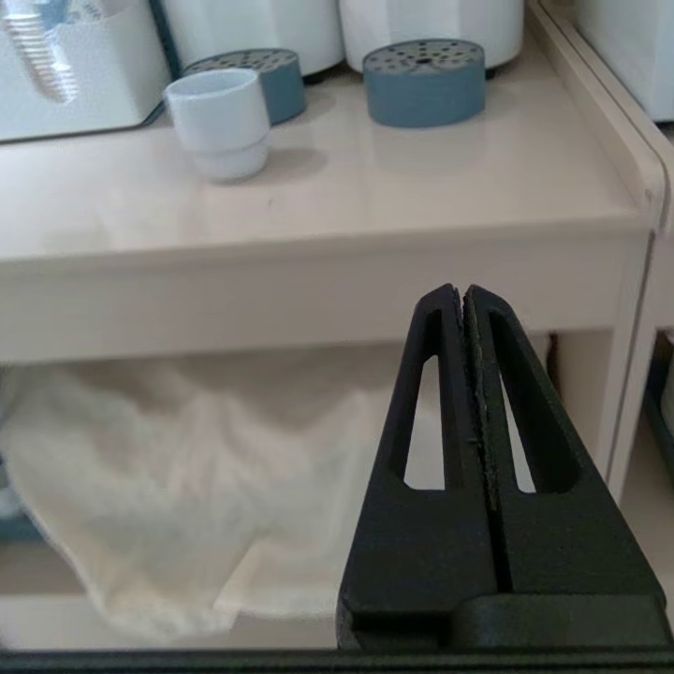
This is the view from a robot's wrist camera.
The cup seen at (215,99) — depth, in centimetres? 46
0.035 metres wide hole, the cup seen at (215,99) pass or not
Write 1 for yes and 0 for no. 0
